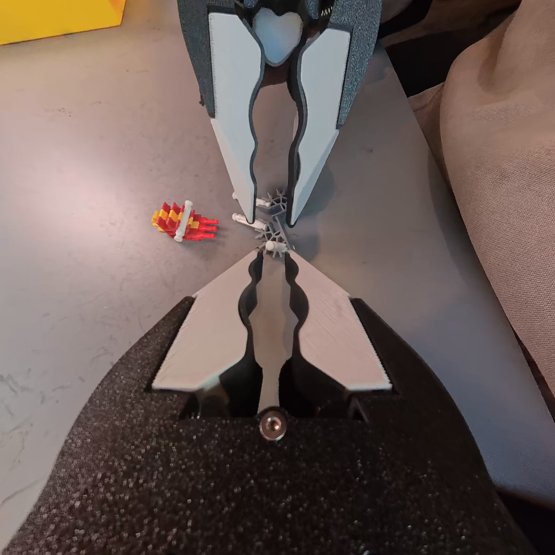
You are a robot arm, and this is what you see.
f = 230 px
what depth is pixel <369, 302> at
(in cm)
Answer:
It's roughly 16.1 cm from the lens.
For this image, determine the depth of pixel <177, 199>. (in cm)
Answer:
Around 20.3 cm.
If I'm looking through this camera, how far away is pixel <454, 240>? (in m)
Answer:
Somewhere near 0.170 m.
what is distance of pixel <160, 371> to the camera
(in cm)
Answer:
Approximately 6.8 cm.
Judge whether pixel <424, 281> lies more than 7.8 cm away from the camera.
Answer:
Yes.
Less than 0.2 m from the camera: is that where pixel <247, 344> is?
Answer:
Yes.
